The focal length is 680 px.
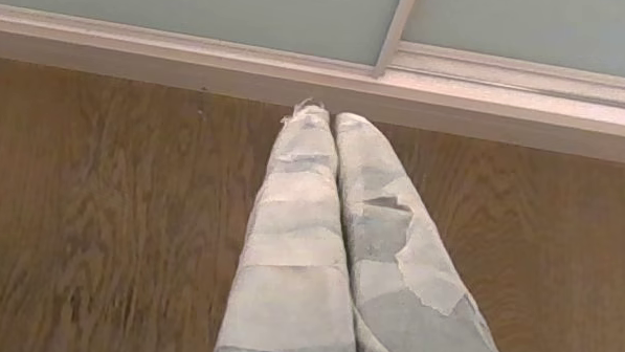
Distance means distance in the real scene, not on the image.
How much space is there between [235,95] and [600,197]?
473 millimetres

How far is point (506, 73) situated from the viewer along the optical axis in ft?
2.52

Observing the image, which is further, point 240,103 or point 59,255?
point 240,103

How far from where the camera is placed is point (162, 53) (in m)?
0.79

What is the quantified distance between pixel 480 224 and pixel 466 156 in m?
0.09

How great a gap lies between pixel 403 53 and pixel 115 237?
1.265 feet

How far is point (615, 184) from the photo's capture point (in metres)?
0.87

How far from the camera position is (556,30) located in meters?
0.69

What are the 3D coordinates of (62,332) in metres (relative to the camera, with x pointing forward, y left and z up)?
(0.701, 0.268, -0.167)

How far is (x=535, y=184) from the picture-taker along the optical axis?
2.802ft

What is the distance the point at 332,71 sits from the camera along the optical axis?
0.79 metres

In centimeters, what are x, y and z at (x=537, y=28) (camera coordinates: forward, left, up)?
(68.5, -22.3, 14.7)

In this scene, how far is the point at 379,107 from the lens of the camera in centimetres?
82.7

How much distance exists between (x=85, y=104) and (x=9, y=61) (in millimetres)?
116

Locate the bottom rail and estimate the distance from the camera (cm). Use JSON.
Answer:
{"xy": [117, 45], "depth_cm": 78.1}

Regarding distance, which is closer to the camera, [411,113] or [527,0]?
[527,0]

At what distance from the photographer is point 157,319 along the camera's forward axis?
722 mm
